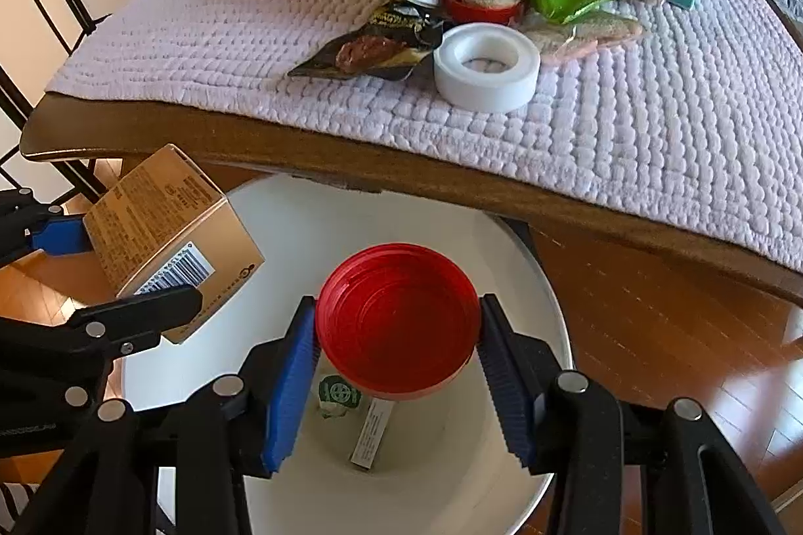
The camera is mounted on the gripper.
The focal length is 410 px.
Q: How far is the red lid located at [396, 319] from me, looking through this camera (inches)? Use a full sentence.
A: Seen from the camera, the red lid located at [396, 319] lies at a depth of 4.5 in.
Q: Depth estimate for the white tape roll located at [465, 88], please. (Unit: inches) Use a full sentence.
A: In camera coordinates, the white tape roll located at [465, 88] has a depth of 6.5 in.
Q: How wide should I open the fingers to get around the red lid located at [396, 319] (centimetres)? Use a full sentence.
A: The real-world width of the red lid located at [396, 319] is close to 4.5 cm.
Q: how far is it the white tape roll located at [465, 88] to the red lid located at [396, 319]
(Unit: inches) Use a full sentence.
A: The vector from the white tape roll located at [465, 88] to the red lid located at [396, 319] has a length of 4.0 in.
